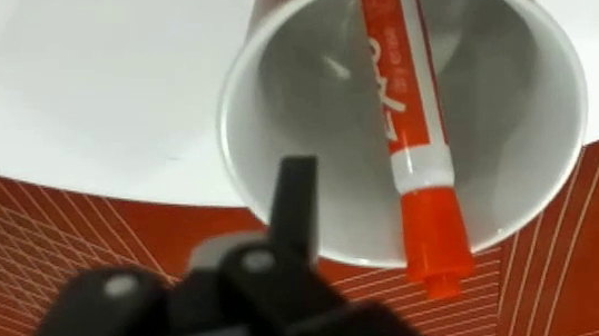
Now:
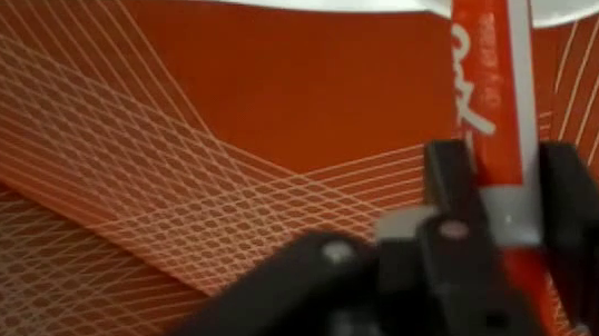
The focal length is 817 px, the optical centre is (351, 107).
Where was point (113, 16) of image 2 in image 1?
hidden
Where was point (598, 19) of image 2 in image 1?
hidden
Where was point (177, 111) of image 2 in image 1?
[127, 249]
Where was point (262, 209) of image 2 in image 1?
out of view
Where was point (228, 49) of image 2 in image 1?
hidden
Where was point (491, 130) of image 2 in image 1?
moved
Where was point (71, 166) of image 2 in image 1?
[21, 306]
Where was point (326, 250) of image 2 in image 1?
on the gripper
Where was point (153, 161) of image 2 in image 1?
hidden
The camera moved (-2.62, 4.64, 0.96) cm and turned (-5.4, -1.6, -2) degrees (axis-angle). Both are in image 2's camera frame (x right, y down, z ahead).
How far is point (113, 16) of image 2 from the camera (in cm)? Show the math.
In image 1: hidden, so can't triangulate
Estimated depth ≈ 66.3 cm
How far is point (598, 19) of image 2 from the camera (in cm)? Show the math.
In image 1: hidden, so can't triangulate
Estimated depth ≈ 68.3 cm
